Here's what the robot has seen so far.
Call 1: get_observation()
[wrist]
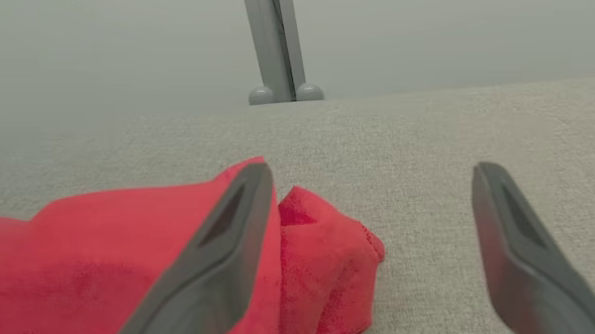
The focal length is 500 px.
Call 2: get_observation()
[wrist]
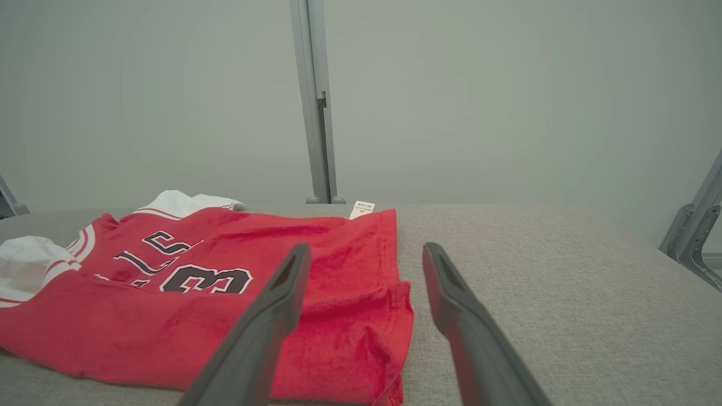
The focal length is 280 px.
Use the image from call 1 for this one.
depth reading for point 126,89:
787mm
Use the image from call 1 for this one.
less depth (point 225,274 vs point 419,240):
Point 225,274
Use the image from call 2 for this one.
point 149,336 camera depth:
186mm
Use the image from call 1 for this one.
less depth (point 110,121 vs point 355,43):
Point 110,121
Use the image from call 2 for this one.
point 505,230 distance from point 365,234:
190mm
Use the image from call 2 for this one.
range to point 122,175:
786mm
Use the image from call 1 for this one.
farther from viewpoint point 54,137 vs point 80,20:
Point 80,20
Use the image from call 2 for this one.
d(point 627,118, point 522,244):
607mm
